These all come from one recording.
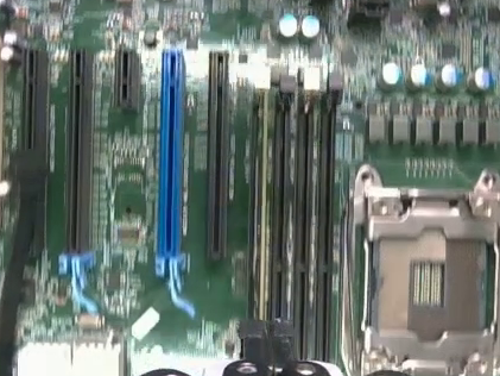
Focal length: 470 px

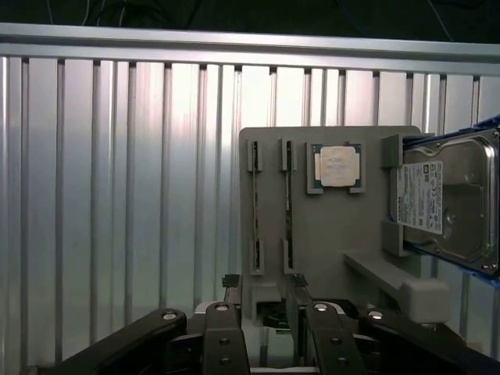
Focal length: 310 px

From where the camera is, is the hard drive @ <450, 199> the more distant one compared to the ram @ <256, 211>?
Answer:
No.
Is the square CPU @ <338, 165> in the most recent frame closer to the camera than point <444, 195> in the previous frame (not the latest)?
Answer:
No.
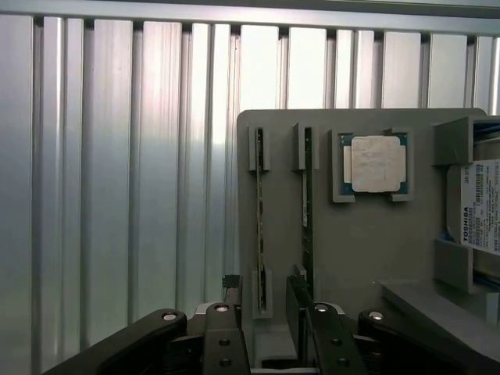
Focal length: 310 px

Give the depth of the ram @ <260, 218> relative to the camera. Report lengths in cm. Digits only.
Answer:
23.8
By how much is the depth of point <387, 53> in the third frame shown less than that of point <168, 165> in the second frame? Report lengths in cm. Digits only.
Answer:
9.5
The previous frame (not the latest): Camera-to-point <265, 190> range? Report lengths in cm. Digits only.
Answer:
34.3
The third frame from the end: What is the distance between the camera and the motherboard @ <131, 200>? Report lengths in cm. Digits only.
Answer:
20.9
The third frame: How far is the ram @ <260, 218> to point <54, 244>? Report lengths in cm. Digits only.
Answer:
17.1
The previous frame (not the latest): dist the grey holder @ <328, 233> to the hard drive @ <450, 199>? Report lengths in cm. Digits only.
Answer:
13.2
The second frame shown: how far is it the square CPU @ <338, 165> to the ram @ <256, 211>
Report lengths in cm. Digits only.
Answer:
10.2
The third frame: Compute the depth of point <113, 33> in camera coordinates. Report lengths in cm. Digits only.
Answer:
24.9
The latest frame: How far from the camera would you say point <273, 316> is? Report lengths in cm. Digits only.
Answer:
24.6
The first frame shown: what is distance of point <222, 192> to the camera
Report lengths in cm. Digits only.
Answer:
20.8
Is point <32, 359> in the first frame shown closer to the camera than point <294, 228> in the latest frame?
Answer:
Yes.
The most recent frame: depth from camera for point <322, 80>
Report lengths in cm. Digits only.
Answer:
25.5
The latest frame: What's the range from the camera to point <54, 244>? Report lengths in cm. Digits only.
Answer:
25.1
